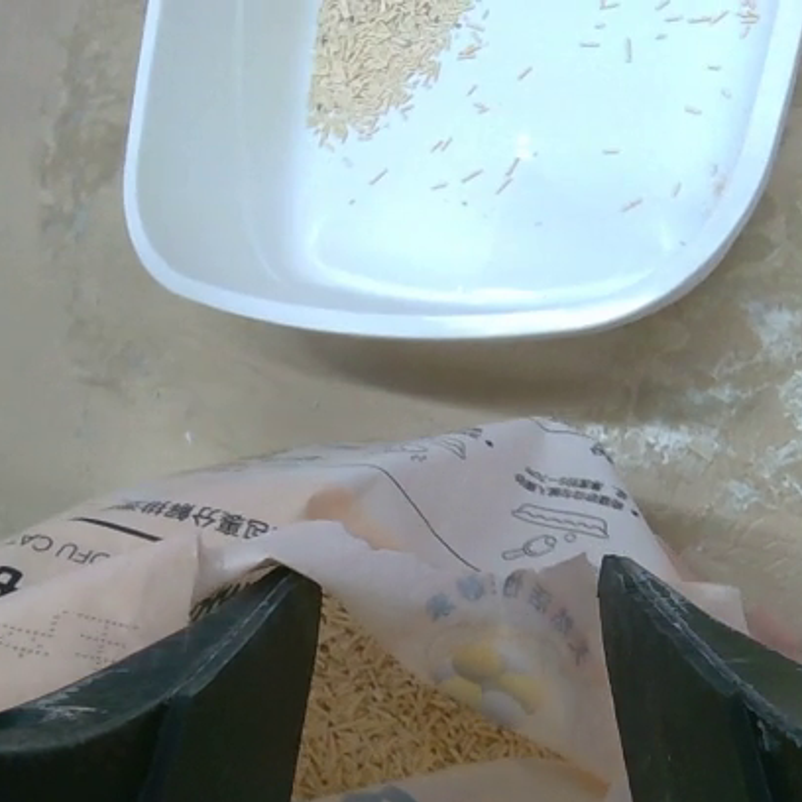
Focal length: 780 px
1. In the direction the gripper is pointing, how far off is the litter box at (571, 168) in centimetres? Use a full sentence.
Depth-wise, along the approach, the litter box lies in front of the fingers by 22.8 cm.
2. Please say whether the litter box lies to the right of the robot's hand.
Yes.
